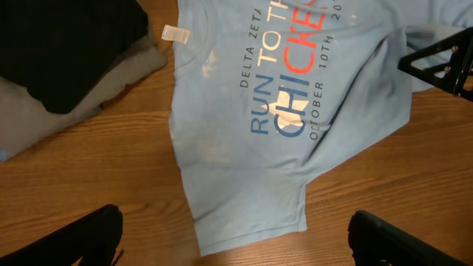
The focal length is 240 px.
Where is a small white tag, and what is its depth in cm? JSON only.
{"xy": [176, 34], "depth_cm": 42.3}
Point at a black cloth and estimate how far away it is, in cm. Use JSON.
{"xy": [64, 36], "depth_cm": 30.7}
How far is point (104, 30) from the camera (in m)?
0.319
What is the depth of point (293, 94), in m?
0.437
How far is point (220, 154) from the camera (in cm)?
43.1
